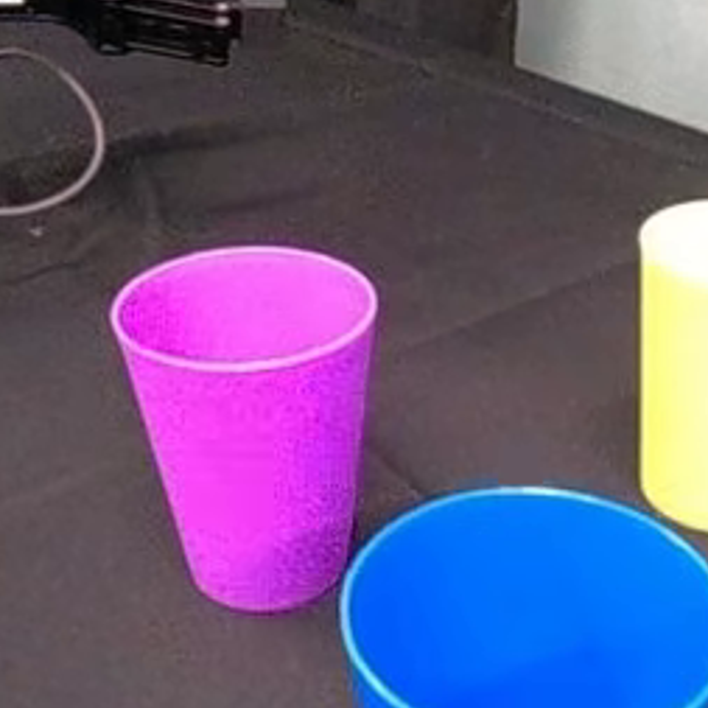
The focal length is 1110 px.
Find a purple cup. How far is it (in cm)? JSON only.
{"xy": [250, 426], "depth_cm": 25.2}
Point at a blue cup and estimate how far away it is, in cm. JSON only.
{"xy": [535, 689], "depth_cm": 23.0}
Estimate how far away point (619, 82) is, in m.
1.014
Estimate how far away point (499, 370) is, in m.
0.403
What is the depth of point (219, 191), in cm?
54.0
